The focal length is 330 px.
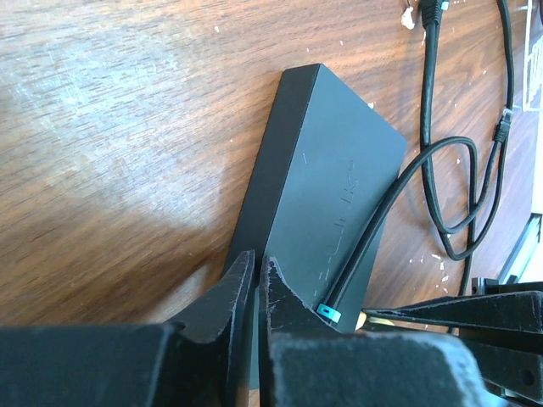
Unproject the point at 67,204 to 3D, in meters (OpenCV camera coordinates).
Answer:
(-0.074, 0.000, 0.115)

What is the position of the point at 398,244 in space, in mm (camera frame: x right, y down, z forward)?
(107, 34, 292)

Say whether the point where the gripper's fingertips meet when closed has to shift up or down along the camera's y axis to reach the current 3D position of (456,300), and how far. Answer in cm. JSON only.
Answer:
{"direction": "down", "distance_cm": 3.8}

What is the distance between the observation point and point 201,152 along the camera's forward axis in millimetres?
147

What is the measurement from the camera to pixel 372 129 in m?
0.189

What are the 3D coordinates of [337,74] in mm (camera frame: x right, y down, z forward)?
(37, -80, 200)

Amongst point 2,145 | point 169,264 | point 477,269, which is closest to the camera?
point 2,145

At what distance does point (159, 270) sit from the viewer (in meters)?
0.143

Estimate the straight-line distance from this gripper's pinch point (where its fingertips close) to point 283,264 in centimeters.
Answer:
1.4

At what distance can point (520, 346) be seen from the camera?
188 millimetres

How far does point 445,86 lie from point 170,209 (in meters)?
0.284

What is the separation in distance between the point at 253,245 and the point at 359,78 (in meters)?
0.135

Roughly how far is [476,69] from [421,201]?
166mm

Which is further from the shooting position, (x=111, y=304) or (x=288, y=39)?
(x=288, y=39)

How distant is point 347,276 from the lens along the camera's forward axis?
0.185 m

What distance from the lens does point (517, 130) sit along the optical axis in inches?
19.77

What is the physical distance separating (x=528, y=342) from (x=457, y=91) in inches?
9.48

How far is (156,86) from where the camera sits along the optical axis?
0.424 ft

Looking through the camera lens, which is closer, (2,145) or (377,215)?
(2,145)

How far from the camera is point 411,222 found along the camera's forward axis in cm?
30.2

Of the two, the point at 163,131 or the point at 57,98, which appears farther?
the point at 163,131

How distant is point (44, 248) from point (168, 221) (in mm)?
45

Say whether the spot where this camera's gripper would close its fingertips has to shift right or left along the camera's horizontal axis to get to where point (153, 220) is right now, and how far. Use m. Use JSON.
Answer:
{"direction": "left", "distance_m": 0.043}

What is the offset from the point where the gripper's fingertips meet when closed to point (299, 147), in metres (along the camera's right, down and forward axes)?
(0.018, -0.052, 0.005)

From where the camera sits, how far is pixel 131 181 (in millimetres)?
129

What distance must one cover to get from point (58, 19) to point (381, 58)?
194 mm

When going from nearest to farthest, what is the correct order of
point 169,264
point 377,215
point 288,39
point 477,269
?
point 169,264, point 288,39, point 377,215, point 477,269
